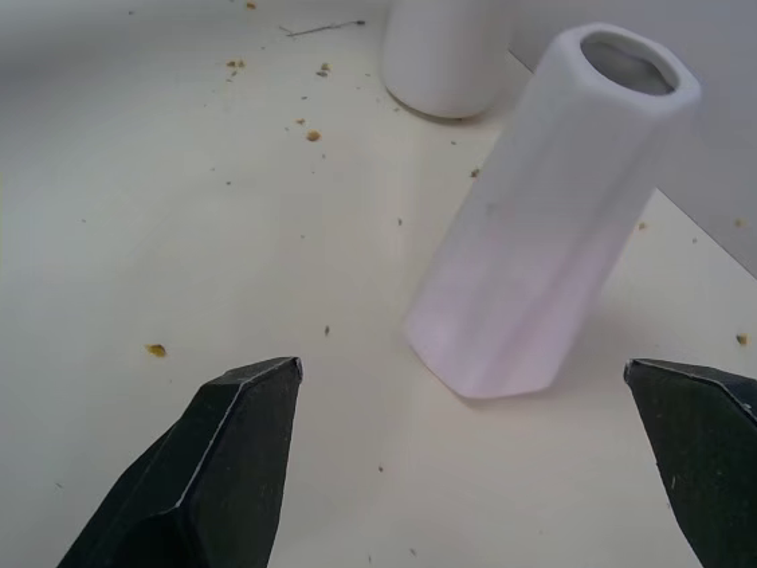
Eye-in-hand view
The length of the empty vase is what? Round it. Spell it out.
Fifteen centimetres
How wide is the empty vase where the fingers would close on it? Round it. Spell it out.
Six centimetres
